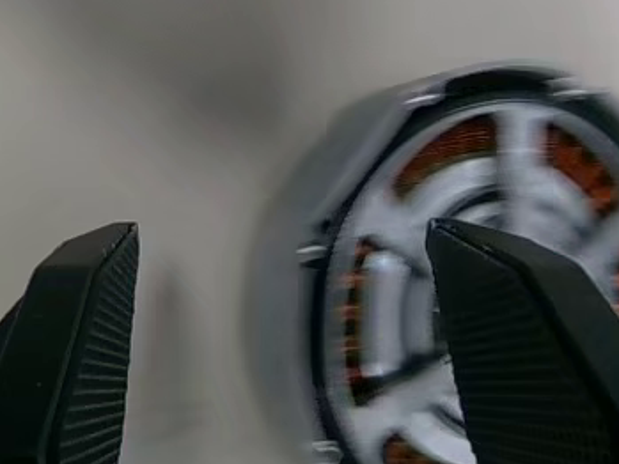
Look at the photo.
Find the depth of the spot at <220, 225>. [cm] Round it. Estimated at 13 cm.
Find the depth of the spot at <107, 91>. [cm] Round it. Estimated at 12 cm.
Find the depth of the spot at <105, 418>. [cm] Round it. Estimated at 7 cm.
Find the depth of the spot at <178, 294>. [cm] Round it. Estimated at 13 cm.
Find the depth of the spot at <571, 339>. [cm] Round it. Estimated at 7 cm.
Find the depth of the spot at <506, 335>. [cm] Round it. Estimated at 8 cm.
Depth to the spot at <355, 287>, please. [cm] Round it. Somewhere near 13 cm.
